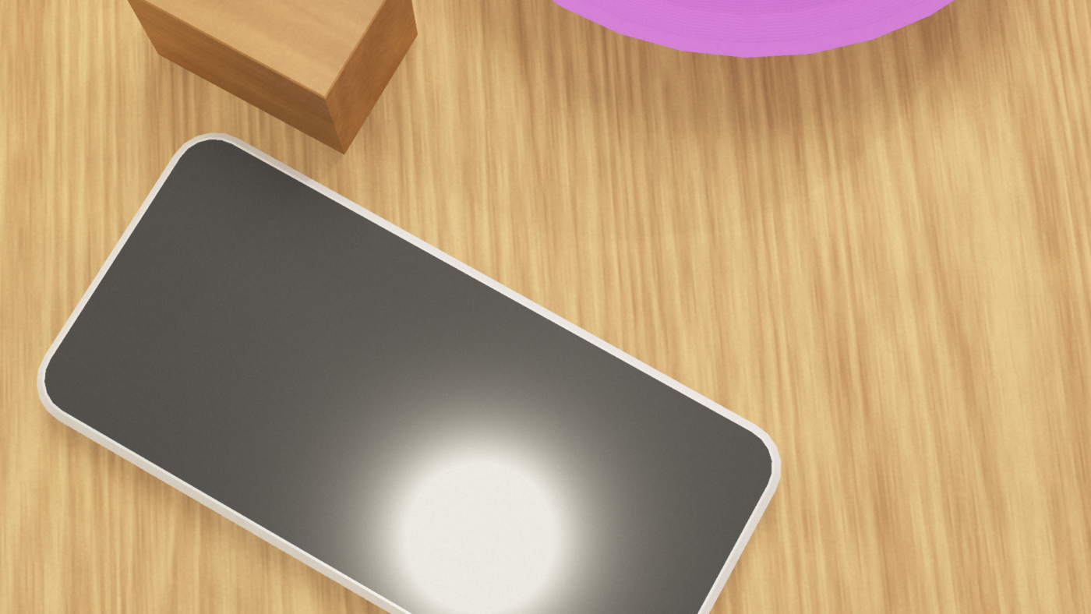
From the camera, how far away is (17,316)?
1.260 feet

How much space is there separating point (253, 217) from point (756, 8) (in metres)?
0.11

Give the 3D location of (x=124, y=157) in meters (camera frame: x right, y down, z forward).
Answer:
(-0.091, -0.032, 0.392)

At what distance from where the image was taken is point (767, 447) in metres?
0.37

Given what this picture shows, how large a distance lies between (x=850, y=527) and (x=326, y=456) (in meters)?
0.11

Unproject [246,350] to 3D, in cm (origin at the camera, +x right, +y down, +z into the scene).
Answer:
(-6.1, 0.9, 37.4)

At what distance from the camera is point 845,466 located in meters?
0.38

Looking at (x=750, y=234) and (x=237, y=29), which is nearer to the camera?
(x=237, y=29)

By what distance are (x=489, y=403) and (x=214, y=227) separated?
68mm

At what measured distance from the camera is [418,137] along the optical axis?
0.39 meters

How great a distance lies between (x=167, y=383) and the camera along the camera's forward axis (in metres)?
0.37

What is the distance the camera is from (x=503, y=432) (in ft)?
1.21

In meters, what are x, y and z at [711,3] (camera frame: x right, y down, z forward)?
(0.035, -0.064, 0.384)

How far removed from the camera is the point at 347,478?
1.207 ft

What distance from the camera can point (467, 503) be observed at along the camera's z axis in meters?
0.37

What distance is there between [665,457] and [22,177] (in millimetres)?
150

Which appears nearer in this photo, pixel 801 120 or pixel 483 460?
pixel 483 460

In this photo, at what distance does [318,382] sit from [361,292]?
0.02 meters

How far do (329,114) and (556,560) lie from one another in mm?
100

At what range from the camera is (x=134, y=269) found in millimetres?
378

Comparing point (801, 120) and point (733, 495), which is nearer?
point (733, 495)
